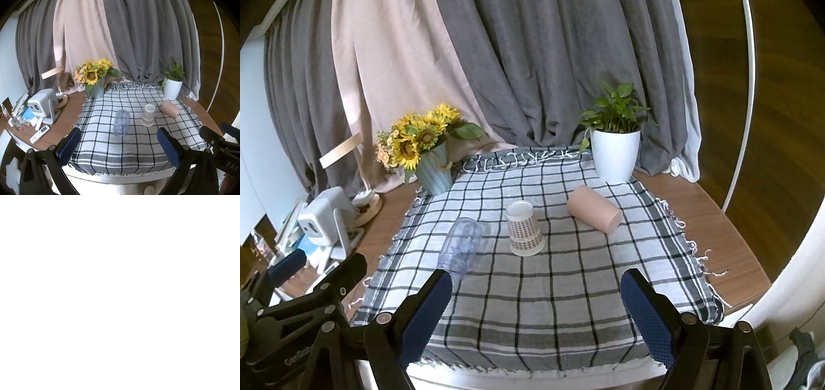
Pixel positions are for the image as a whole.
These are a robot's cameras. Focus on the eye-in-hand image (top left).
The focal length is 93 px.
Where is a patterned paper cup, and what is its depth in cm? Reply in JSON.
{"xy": [147, 115], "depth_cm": 39.5}
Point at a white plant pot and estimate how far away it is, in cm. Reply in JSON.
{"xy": [172, 88], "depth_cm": 55.0}
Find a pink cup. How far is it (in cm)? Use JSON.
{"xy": [170, 108], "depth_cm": 44.2}
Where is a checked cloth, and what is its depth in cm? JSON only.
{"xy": [120, 150], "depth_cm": 32.8}
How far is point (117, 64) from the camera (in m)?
0.726
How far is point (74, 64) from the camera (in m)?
0.607
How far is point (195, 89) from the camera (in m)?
0.573
